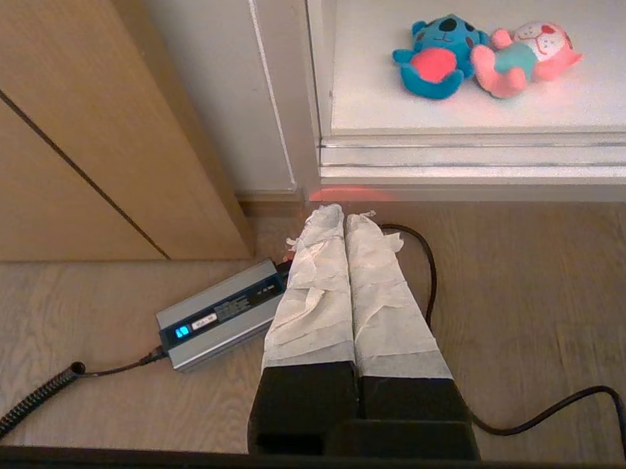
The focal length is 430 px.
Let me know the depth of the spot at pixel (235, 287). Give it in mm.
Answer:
726 mm
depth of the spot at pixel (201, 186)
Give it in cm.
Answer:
55.4 cm
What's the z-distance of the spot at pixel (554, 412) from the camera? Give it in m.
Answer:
0.634 m
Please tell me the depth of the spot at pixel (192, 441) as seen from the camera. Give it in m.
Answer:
0.670 m
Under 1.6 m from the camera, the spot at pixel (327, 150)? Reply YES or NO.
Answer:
YES
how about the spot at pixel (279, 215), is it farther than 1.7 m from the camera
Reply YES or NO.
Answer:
NO
